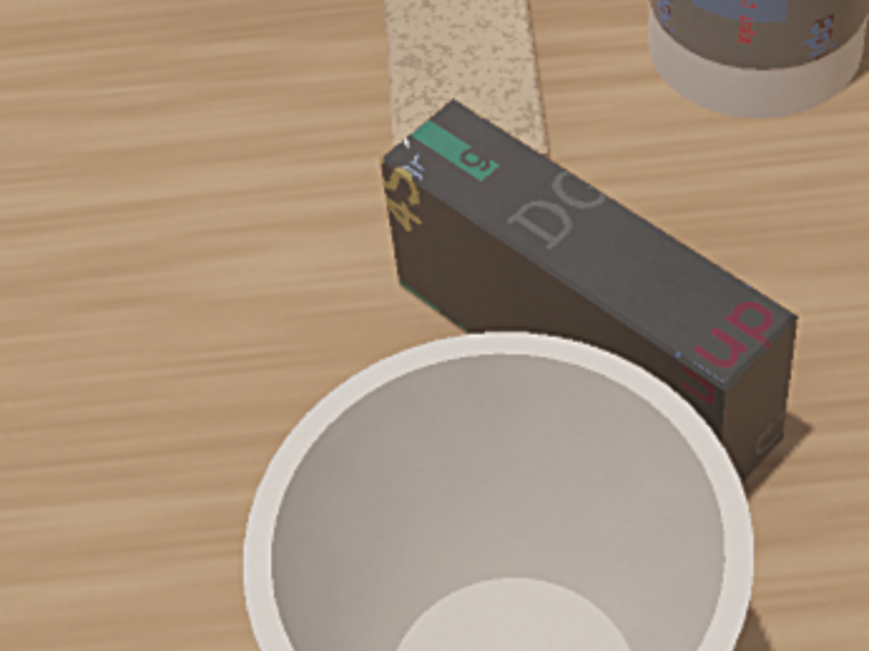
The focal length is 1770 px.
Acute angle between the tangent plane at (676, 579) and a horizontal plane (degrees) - 76 degrees
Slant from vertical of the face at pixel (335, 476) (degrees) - 10 degrees
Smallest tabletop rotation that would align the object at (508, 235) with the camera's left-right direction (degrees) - 43 degrees
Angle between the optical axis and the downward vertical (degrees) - 36 degrees
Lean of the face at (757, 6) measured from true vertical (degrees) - 0 degrees
